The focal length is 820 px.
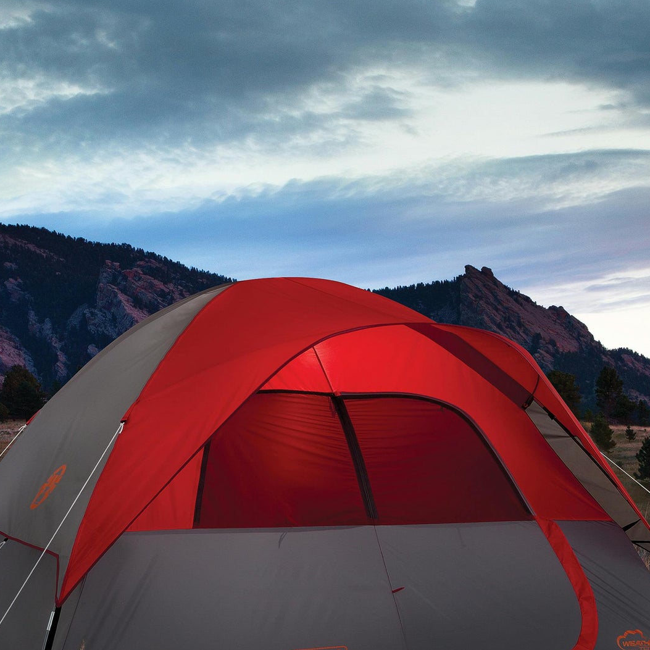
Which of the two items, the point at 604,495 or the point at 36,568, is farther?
the point at 604,495

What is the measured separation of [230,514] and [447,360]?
1802 millimetres

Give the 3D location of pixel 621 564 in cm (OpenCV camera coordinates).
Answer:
(189, 153, 516)

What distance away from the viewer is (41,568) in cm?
439

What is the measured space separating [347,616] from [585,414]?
3741 cm

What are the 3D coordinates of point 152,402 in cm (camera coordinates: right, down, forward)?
(-97, 44, 454)

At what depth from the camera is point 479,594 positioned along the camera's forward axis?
4686 mm

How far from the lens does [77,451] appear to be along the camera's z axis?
185 inches

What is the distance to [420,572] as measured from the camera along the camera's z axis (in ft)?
15.2

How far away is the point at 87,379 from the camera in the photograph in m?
5.61

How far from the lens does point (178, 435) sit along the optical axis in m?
4.38

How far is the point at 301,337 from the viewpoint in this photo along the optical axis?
185 inches

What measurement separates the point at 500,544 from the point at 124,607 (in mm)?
2282

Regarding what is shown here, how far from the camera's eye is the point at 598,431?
111 ft

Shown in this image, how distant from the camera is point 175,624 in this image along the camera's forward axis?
4.13 m

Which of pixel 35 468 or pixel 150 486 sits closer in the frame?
pixel 150 486

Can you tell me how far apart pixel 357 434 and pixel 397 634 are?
126 centimetres

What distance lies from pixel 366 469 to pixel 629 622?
181 centimetres

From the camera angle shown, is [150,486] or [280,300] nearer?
[150,486]

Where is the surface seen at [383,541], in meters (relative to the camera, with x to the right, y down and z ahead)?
(0.34, 1.27, 4.69)

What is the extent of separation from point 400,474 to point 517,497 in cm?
82
